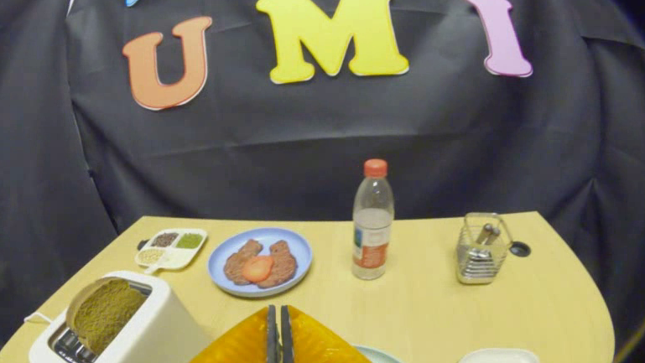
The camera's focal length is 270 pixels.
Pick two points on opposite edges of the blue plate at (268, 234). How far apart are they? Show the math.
Actual size ~ 20.8 cm
Edge pixels: (210, 275), (311, 250)
Size in pixels = sqrt((311 - 210)**2 + (275 - 250)**2) = 104 px
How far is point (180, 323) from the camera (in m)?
0.262
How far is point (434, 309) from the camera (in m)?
0.342
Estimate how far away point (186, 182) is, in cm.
81.8
